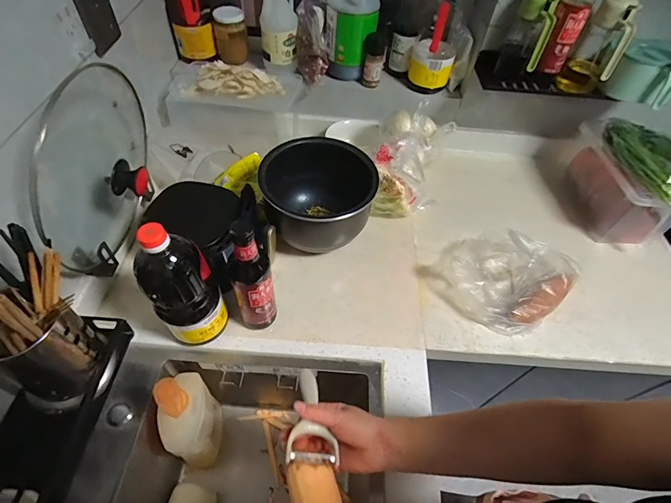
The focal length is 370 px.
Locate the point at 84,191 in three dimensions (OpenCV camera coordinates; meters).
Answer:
(-0.423, -0.101, 0.621)

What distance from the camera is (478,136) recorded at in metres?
0.962

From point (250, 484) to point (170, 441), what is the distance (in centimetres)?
26.0

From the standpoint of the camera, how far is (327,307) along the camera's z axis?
697 millimetres

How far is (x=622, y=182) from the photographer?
76.8cm

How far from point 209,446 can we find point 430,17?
99.1cm

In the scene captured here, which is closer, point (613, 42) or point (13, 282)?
point (13, 282)

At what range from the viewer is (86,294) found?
635 mm

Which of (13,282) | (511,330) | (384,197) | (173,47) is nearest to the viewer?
(13,282)

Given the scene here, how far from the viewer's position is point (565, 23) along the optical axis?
0.695 metres

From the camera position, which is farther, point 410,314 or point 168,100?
point 168,100

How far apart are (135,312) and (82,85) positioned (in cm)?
39.6

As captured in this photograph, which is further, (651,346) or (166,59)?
(166,59)

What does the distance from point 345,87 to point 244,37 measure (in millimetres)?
265

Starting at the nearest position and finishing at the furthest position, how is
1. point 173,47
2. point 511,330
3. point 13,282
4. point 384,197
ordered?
1. point 13,282
2. point 511,330
3. point 384,197
4. point 173,47

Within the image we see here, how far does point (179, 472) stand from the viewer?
0.663 meters

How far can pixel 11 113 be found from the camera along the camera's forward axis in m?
0.489

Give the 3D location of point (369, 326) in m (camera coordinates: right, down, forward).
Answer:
(0.064, 0.139, 0.680)

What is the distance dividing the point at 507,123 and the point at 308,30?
52.0 cm

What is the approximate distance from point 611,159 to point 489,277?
39.0 cm

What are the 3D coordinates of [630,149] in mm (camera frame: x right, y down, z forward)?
(611, -211, 764)

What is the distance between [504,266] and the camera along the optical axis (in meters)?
0.772

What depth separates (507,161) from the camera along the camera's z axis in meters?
0.982
